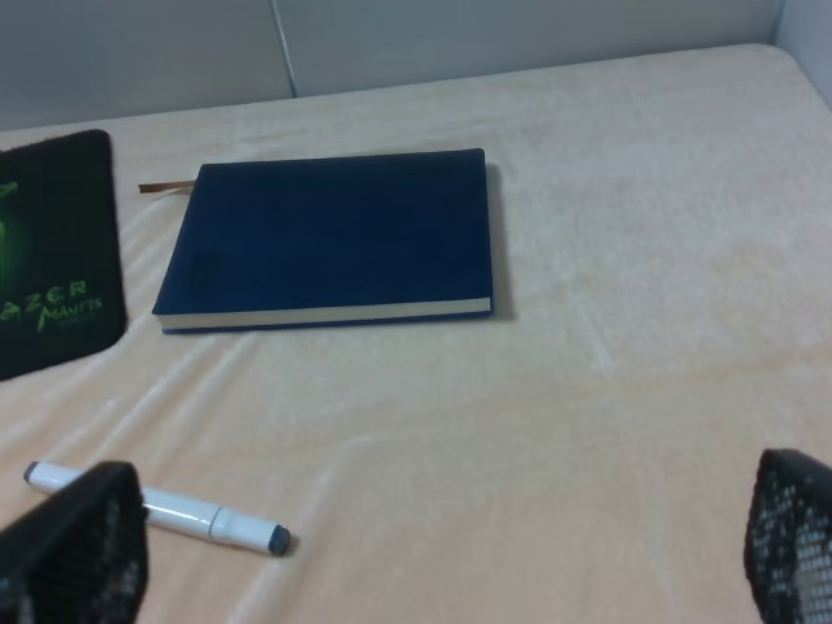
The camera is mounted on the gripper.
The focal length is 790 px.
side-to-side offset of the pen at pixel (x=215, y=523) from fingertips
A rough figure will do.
4 in to the left, more or less.
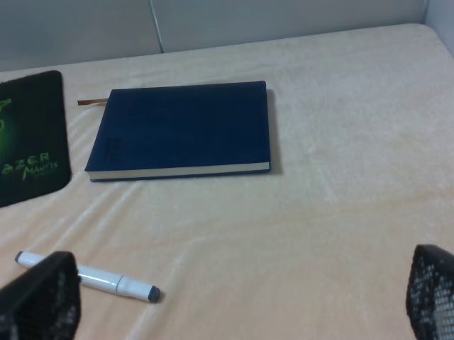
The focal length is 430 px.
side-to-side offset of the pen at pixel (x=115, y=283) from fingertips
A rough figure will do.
4 in to the left, more or less.
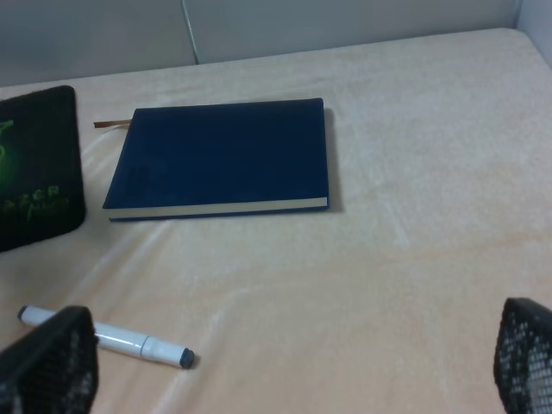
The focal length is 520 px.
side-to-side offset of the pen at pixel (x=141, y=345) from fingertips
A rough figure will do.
4 in to the left, more or less.
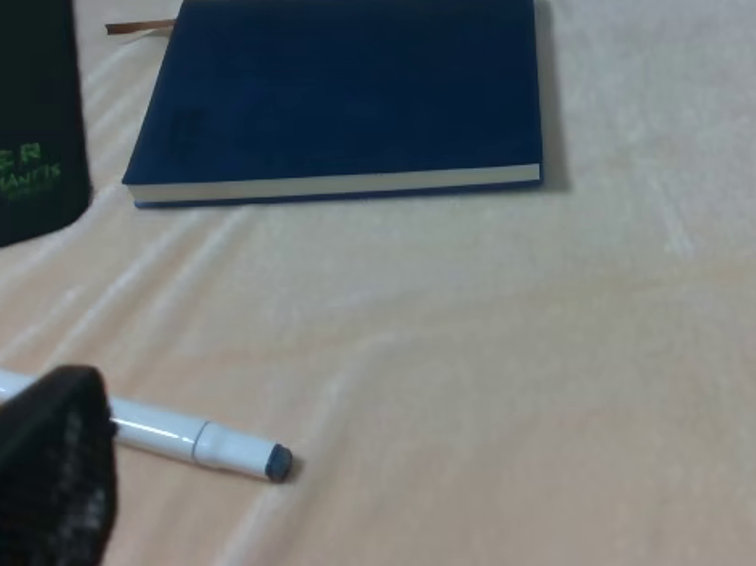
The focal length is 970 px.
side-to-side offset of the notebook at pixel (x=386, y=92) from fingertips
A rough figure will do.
1 in to the left, more or less.
